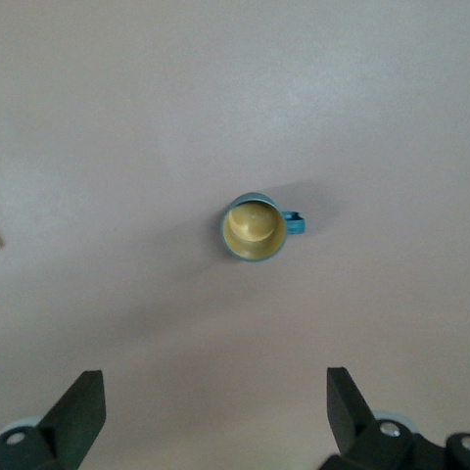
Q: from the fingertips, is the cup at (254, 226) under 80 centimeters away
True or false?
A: True.
